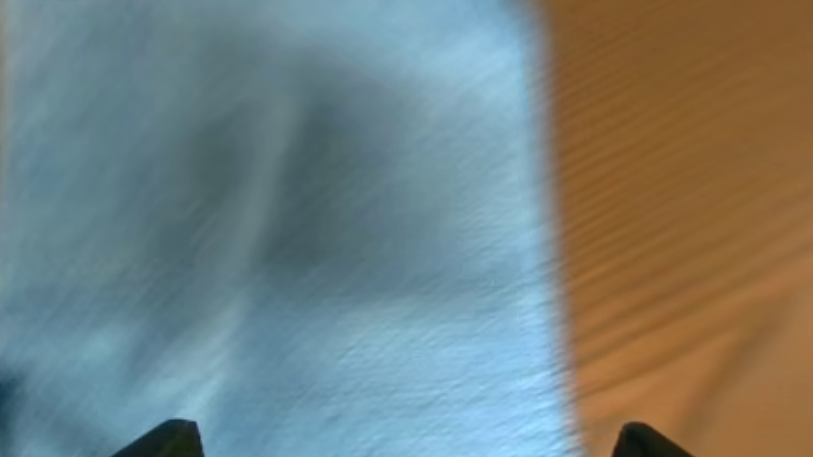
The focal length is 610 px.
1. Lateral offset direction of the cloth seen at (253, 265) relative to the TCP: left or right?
Left.
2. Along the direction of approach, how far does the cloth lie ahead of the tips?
11.3cm.
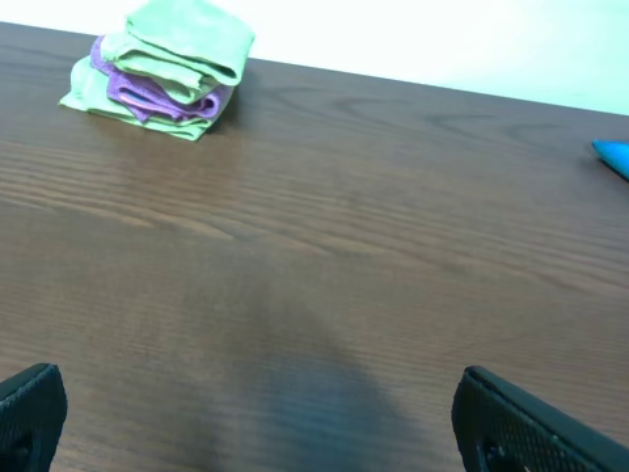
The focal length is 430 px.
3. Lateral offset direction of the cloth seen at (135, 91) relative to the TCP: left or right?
Left.
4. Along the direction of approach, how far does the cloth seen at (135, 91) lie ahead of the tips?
33.1cm.
